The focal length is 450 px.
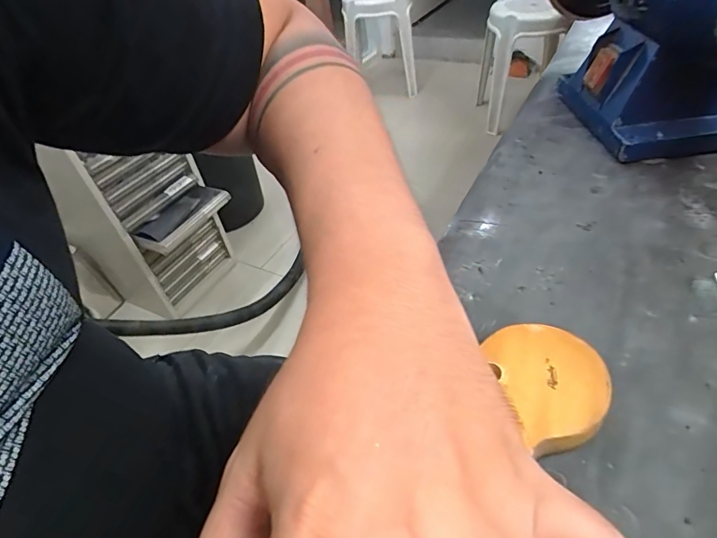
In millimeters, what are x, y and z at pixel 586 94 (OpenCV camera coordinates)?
(192, -147, 367)

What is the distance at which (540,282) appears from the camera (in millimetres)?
257

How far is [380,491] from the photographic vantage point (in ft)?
0.392

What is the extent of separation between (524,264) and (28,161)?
275mm

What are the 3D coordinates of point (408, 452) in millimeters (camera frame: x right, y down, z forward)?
(15, 53, 128)

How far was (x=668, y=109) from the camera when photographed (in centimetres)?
32.7

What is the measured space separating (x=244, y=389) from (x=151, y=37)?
0.951 feet

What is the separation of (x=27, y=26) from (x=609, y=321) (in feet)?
1.004

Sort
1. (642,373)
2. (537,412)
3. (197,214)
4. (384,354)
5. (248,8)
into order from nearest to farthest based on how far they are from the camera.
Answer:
(384,354), (537,412), (642,373), (248,8), (197,214)

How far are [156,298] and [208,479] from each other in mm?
992

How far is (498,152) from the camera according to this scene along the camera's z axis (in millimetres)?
365

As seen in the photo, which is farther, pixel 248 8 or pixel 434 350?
pixel 248 8

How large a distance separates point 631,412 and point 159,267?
48.50 inches

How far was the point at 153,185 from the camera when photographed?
119.6 centimetres

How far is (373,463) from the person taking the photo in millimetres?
124

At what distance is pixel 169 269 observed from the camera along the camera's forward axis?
1268mm

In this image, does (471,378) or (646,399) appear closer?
(471,378)

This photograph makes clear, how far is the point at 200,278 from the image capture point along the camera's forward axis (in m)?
1.392

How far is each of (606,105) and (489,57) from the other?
2.172 meters

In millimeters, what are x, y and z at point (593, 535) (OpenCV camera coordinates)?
(66, 75, 122)

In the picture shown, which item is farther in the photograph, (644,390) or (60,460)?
(60,460)

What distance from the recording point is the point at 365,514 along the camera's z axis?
115mm

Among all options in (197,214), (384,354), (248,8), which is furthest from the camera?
(197,214)
